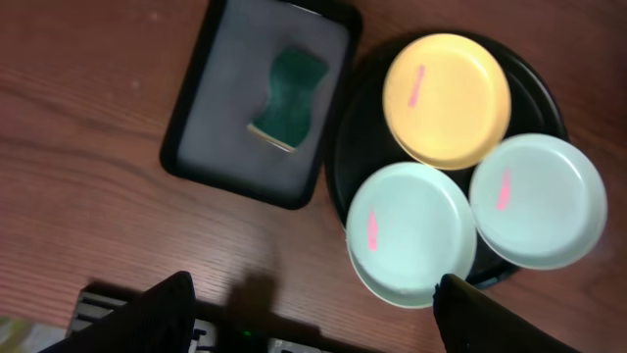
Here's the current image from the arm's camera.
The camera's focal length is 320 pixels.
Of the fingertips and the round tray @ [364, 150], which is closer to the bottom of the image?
the fingertips
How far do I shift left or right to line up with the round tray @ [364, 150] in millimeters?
right: 67
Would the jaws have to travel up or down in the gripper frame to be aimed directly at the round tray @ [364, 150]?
down
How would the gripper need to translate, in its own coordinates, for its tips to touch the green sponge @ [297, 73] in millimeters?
left: 24, up: 13, forward: 344
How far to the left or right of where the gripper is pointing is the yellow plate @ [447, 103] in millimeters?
right: 186
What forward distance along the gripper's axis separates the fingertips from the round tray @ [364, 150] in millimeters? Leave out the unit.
338
